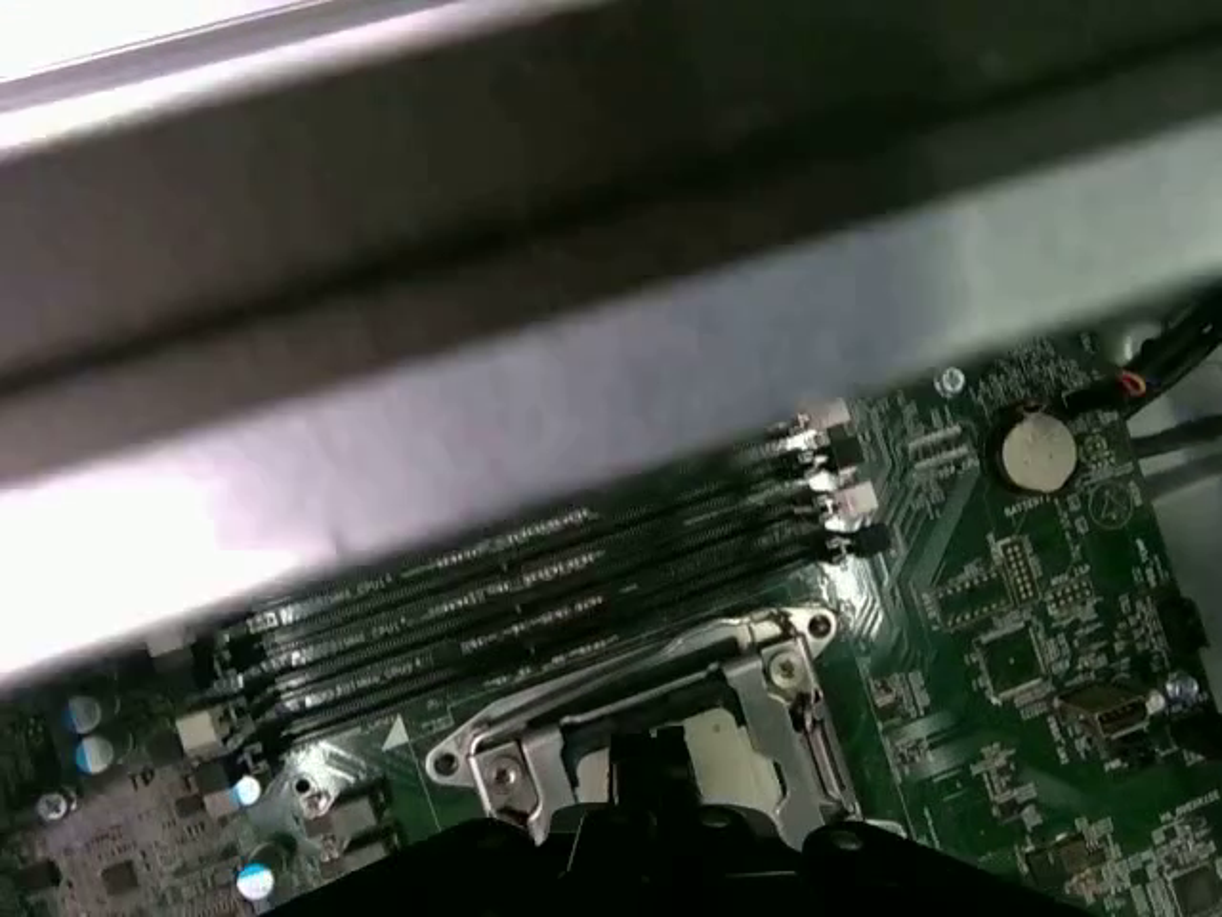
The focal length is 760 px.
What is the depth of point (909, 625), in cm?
18.7
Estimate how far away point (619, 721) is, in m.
0.17
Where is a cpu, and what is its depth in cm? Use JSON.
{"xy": [736, 757], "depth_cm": 17.4}
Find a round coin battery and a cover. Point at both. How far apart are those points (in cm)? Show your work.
Round coin battery: at (1041, 451), depth ≈ 18.6 cm
Cover: at (629, 694), depth ≈ 17.6 cm
Offset across the image ≈ 11.7 cm
Depth offset = 18.6 − 17.6 = 1.0 cm
Distance = √(offset across the image² + depth offset²) = √(11.7² + 1.0²) = 11.7 cm
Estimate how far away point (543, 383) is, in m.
0.03
